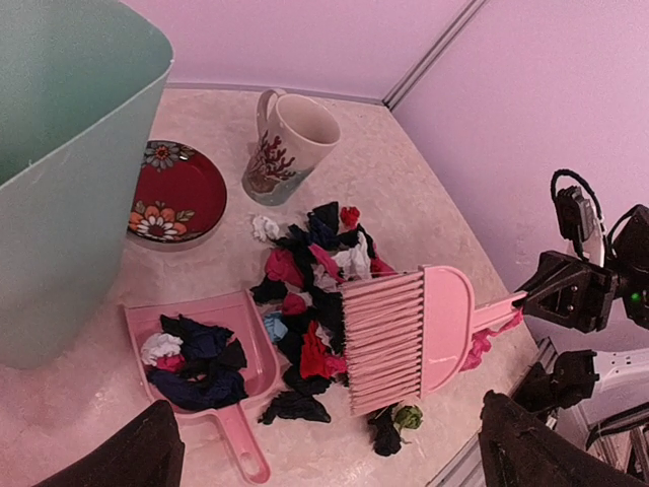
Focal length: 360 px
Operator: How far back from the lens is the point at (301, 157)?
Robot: 41.8 centimetres from the camera.
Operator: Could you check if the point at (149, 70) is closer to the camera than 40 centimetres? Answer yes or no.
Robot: yes
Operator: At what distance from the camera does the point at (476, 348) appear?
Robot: It's 30.4 centimetres away.
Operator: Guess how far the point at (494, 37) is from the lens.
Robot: It's about 68.5 centimetres away.
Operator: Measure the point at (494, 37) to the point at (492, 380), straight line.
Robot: Looks like 74.8 centimetres.
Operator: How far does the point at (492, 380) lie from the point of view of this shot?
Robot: Close to 54.7 centimetres.
